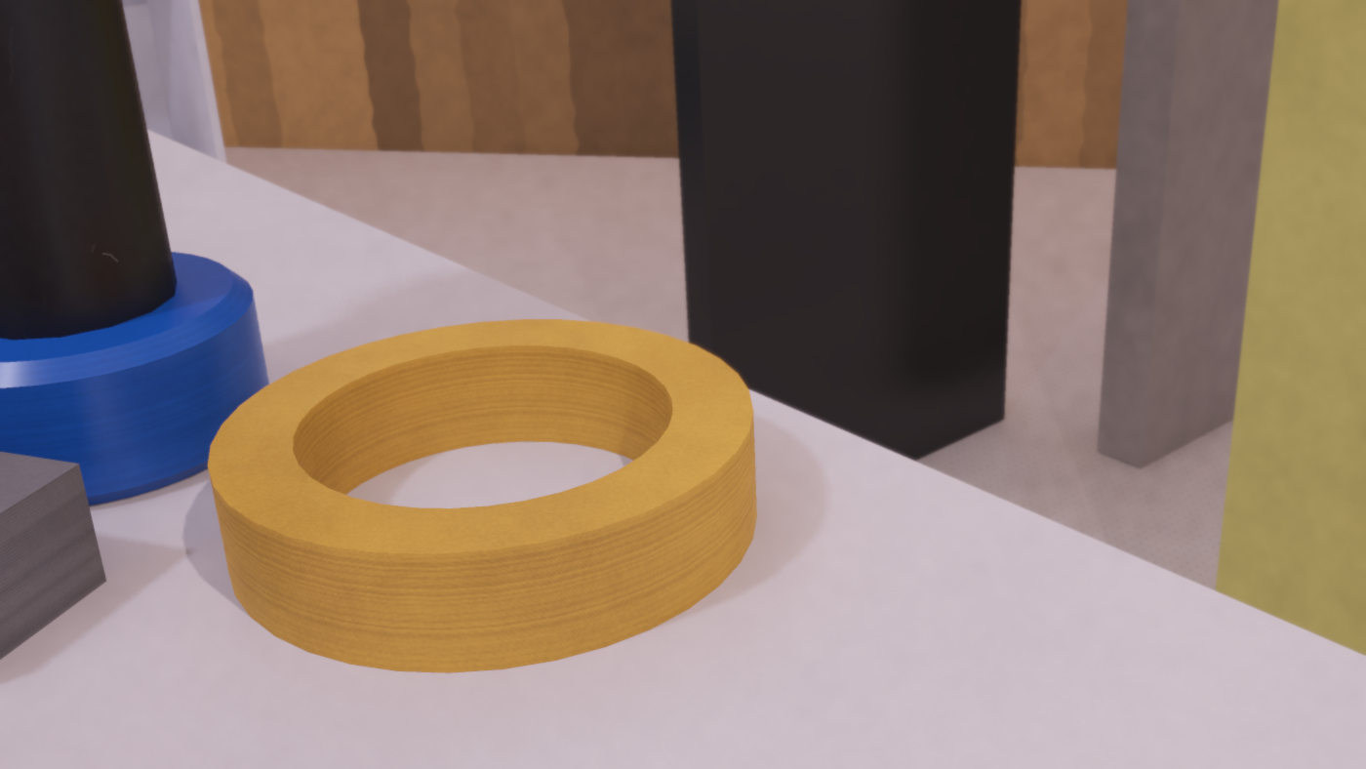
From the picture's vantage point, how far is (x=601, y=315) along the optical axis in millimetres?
2857

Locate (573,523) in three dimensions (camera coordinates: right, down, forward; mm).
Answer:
(-19, 24, 263)

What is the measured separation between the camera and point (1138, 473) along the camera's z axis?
217.5 centimetres

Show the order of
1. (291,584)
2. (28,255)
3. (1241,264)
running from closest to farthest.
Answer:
(291,584), (28,255), (1241,264)

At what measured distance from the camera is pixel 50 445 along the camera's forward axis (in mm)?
319

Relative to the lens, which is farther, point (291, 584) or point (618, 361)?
point (618, 361)

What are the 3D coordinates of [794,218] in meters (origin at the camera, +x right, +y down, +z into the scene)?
(0.143, -0.213, 1.934)

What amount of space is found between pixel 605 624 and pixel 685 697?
0.86 inches

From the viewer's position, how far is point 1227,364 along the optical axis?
7.394 ft

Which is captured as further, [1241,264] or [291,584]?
[1241,264]

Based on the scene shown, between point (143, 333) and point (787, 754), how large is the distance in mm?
174

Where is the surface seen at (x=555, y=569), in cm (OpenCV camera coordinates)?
(-2.2, 3.2, 26.0)

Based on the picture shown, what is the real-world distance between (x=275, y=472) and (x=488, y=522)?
49 mm

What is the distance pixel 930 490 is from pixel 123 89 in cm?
19.2

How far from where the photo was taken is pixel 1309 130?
128.3 centimetres

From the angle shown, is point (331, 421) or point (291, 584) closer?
point (291, 584)

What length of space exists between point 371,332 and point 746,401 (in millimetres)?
151

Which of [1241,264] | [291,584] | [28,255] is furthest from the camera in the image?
[1241,264]

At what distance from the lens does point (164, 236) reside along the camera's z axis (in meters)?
0.345

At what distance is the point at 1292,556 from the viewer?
1.421 m

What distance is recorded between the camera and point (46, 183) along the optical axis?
1.035ft

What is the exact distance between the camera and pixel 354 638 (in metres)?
0.266

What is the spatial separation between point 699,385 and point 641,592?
0.058m
